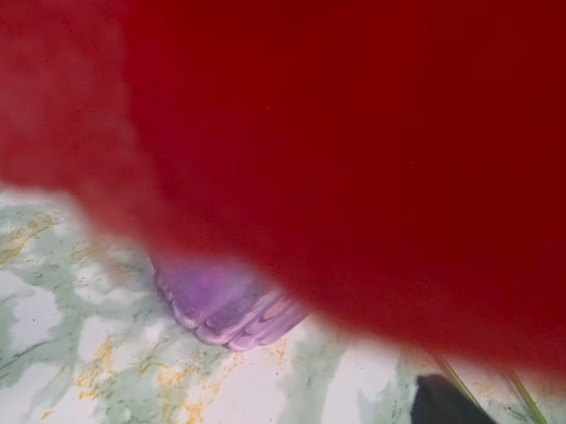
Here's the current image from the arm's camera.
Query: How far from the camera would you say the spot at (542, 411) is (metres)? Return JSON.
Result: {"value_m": 0.462}
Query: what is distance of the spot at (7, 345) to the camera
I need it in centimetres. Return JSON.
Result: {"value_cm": 25.3}
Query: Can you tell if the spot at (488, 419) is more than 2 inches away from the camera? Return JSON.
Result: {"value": true}
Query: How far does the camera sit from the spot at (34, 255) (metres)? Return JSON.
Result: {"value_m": 0.277}
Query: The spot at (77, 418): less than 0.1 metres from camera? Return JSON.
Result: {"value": false}
